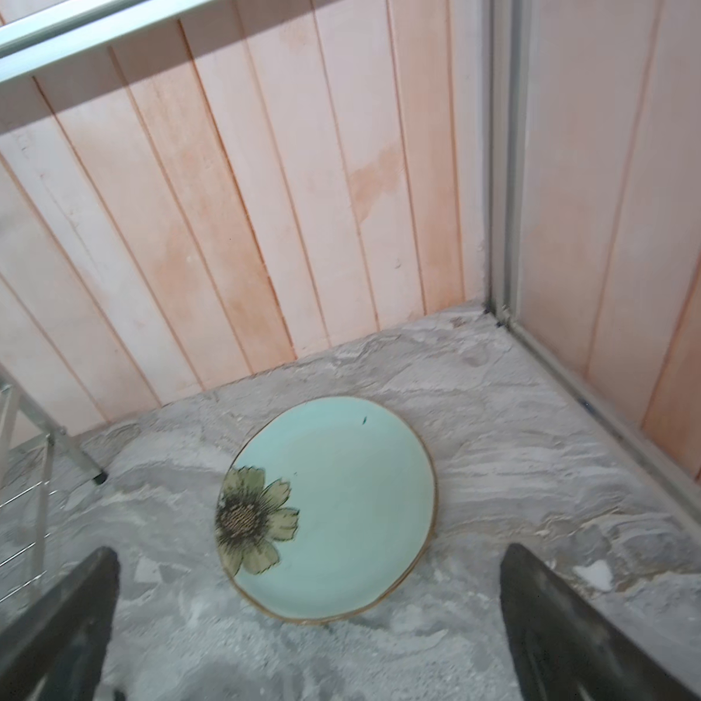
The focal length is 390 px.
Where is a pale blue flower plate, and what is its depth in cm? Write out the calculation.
Position in the image: (325, 517)
Opposite edges: (249, 600), (402, 420)
Apparent size = sqrt((402 - 249)^2 + (600 - 420)^2) = 236 px
Physical size ≈ 19.8 cm
Distance from the camera = focal length * physical size / apparent size = 390 * 19.8 / 236 = 32.7 cm
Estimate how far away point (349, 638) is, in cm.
28.3
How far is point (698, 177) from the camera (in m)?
0.245
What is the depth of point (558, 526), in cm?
29.8
